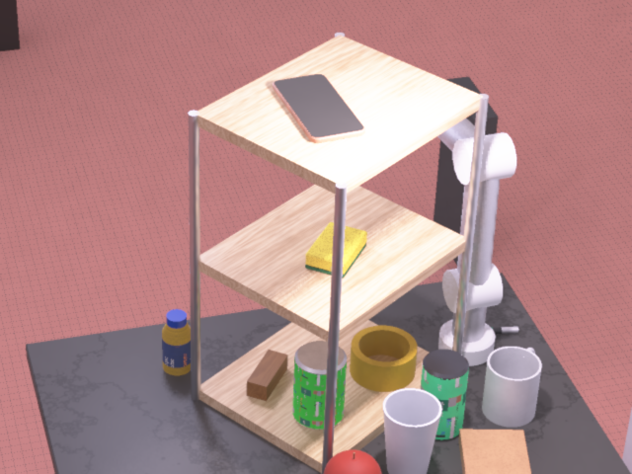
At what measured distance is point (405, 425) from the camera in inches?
91.30

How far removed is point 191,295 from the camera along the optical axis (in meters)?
2.413

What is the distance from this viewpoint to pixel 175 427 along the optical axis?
246.9cm

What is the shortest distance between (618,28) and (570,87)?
1.330 ft

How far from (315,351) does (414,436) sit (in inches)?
7.73

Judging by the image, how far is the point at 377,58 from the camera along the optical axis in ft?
7.826

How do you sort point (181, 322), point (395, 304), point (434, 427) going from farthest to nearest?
point (395, 304)
point (181, 322)
point (434, 427)

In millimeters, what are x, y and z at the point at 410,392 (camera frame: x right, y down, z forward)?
(131, 216, 2382)

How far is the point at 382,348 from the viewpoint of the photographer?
2.586 m

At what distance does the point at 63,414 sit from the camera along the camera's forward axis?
248.4 cm

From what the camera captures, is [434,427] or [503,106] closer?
[434,427]

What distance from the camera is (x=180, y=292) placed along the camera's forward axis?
3895 millimetres

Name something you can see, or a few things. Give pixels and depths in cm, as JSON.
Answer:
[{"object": "block", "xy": [267, 375], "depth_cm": 250.1}, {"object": "bottle", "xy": [176, 344], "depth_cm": 253.0}]

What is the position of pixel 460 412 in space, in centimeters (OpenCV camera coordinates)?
(20.7, 25.0, 244.5)

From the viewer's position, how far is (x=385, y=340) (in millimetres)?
2577

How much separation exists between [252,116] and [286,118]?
4.5 cm

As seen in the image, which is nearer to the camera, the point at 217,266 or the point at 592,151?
the point at 217,266

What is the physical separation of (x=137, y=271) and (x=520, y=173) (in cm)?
104.5
